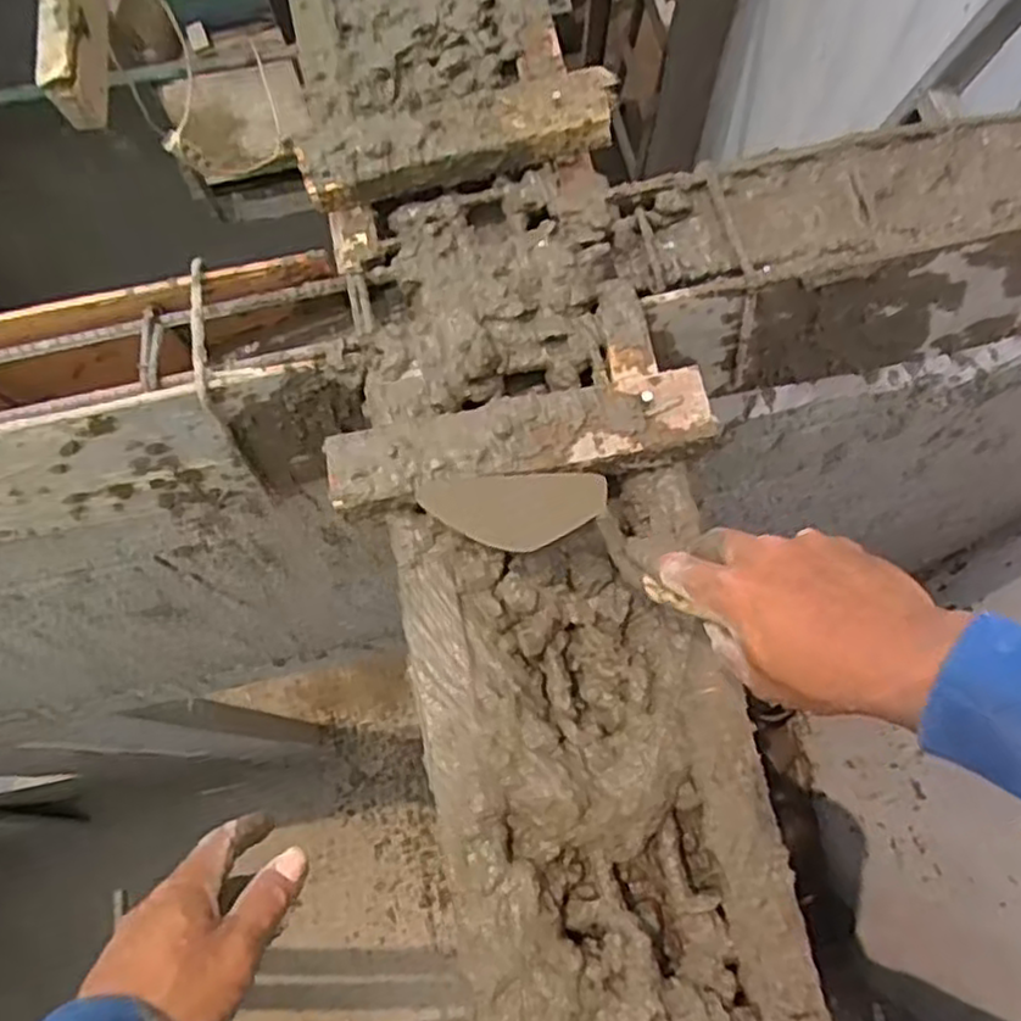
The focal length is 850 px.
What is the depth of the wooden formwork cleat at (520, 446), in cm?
59.1
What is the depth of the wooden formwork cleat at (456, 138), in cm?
68.5
